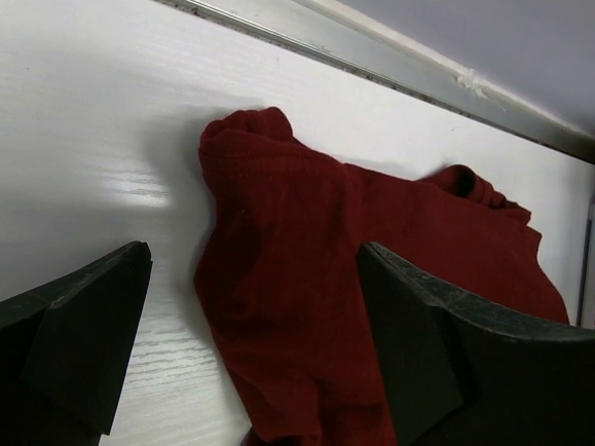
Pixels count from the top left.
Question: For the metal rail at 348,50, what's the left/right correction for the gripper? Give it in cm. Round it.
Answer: 5 cm right or so.

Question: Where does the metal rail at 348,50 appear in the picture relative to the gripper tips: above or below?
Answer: In the picture, the metal rail at 348,50 is above the gripper tips.

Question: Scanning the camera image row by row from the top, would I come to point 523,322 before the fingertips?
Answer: No.

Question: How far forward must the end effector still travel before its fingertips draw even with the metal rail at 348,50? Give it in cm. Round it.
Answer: The metal rail at 348,50 is 13 cm ahead.

